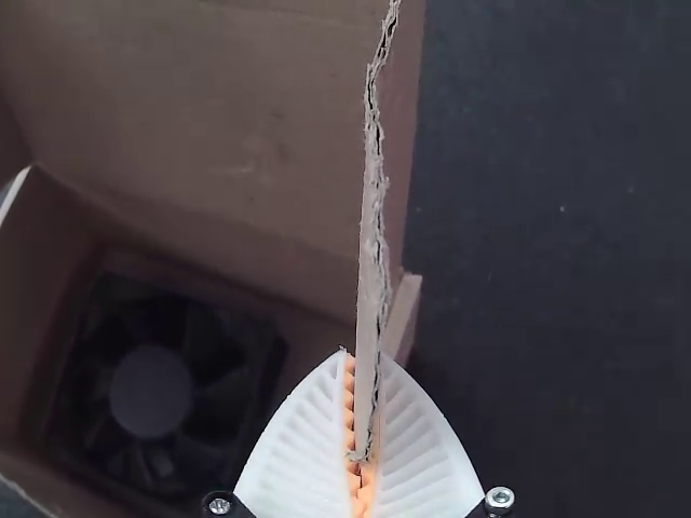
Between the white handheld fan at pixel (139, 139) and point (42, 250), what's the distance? no white handheld fan visible
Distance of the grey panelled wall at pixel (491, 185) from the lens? grey panelled wall not found
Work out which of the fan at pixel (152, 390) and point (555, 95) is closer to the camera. the fan at pixel (152, 390)
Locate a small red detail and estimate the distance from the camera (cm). small red detail not found
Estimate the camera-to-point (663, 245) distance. 27.8 cm
